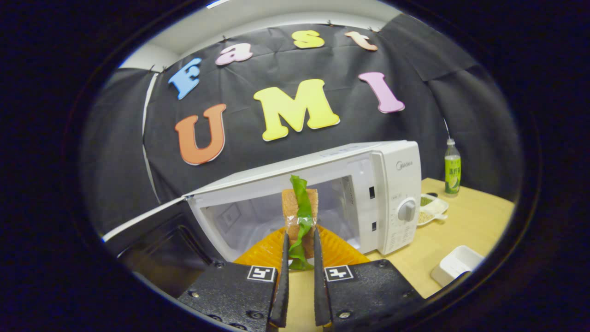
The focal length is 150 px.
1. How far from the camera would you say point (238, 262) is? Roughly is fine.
Maybe 0.07 meters.
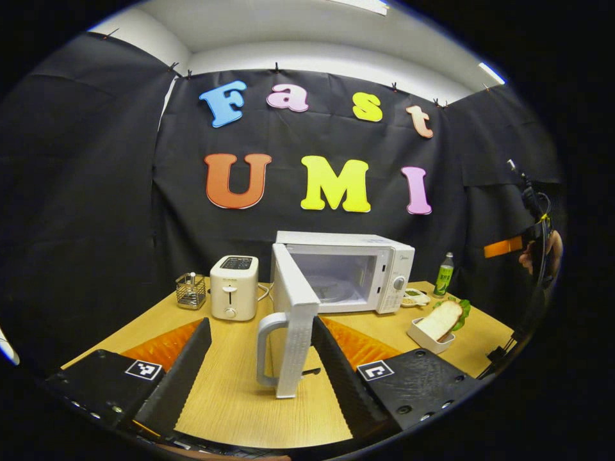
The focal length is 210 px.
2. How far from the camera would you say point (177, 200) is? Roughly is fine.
Maybe 0.75 meters.
